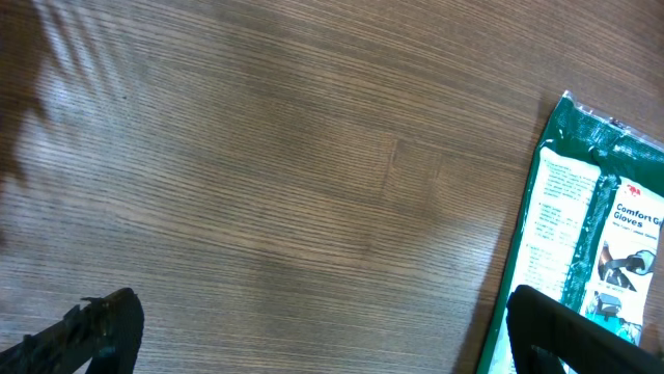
<question>Is the gap between the fingertips and the long green glove package near (591, 214) smaller than 500 millimeters?
A) No
B) Yes</question>
<answer>B) Yes</answer>
